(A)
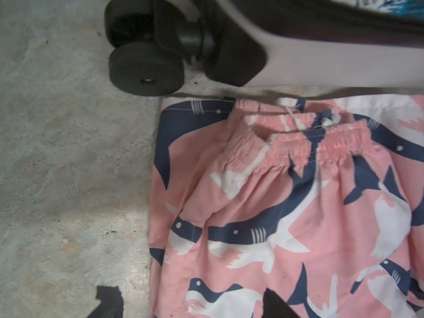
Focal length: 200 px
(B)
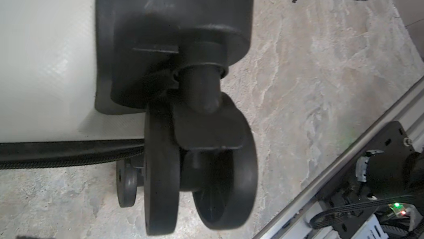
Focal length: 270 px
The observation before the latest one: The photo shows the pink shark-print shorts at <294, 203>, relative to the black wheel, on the right.
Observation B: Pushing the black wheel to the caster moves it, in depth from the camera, farther
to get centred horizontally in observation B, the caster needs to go right.
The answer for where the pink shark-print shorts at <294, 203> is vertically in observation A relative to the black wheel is down.
